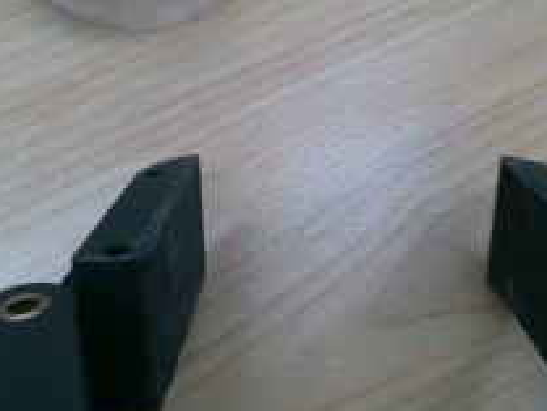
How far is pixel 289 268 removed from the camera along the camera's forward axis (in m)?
0.108

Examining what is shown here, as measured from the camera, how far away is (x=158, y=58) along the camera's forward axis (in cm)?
13.2

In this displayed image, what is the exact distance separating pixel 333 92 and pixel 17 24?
0.262ft

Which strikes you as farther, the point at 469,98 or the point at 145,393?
the point at 469,98

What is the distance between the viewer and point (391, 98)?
0.125m

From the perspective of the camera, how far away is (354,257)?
0.356ft

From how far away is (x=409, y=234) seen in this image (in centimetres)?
11.0

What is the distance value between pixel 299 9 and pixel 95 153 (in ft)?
0.200

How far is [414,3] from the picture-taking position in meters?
0.138

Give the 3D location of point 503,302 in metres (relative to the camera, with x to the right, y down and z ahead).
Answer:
(0.042, 0.018, 0.104)

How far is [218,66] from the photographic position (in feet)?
0.428

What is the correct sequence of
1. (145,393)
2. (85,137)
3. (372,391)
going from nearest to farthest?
(145,393), (372,391), (85,137)

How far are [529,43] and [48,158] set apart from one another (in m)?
0.113

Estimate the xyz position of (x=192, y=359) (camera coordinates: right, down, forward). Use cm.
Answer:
(-1.4, 2.7, 10.1)

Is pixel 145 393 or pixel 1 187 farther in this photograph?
pixel 1 187

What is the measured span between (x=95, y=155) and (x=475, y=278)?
80 millimetres

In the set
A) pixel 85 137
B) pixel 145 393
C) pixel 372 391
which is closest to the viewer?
pixel 145 393

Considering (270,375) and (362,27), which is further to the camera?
(362,27)

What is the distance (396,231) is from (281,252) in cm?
2.3

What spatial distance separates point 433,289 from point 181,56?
77 mm

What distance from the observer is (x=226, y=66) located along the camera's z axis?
130mm

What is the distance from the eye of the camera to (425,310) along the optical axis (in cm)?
10.4

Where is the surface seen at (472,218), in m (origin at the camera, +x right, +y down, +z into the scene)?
(0.039, 0.003, 0.111)
